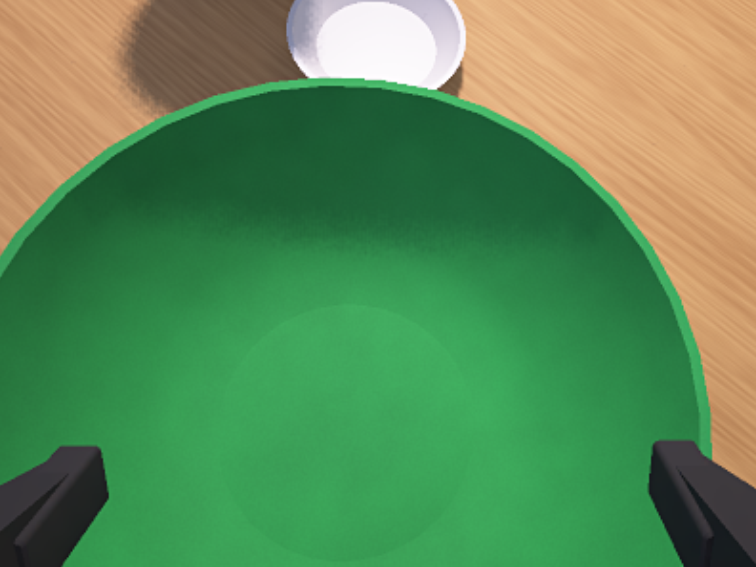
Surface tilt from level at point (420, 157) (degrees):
58°
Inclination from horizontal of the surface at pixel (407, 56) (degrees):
0°
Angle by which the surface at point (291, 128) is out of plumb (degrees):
29°
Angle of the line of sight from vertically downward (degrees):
22°
